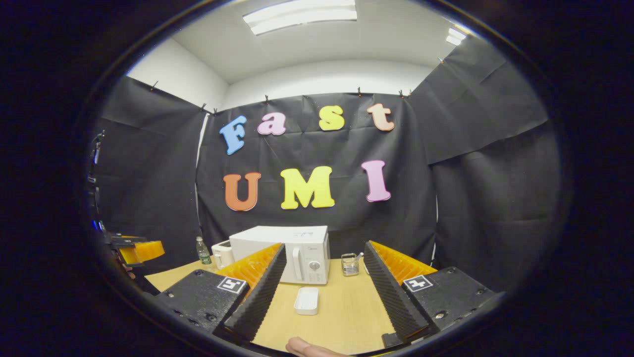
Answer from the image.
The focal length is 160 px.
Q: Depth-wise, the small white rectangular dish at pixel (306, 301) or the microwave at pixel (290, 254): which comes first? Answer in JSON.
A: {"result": "small white rectangular dish"}
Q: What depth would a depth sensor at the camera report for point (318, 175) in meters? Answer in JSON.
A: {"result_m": 1.10}
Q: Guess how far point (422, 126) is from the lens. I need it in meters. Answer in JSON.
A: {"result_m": 0.97}
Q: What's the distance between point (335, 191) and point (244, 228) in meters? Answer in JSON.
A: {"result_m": 0.73}
